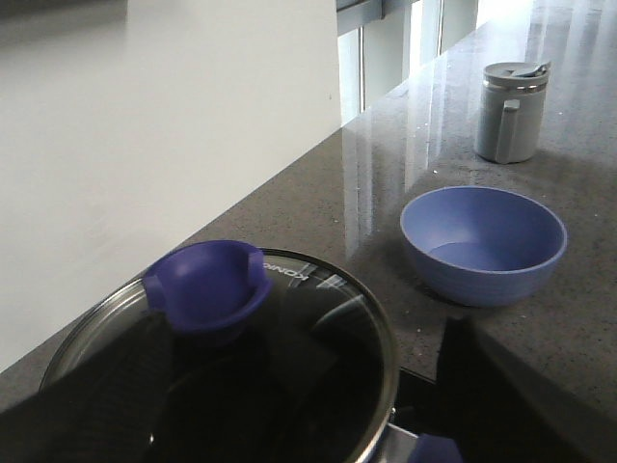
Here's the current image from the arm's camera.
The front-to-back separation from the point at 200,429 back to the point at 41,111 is 7.9 inches.
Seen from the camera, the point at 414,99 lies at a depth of 37.0 inches.
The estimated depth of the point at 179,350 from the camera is 8.9 inches.
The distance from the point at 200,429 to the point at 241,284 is 2.5 inches.
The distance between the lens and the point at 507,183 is 25.3 inches.
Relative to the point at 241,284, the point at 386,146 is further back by 21.4 inches.
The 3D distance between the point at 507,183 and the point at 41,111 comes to 21.6 inches.
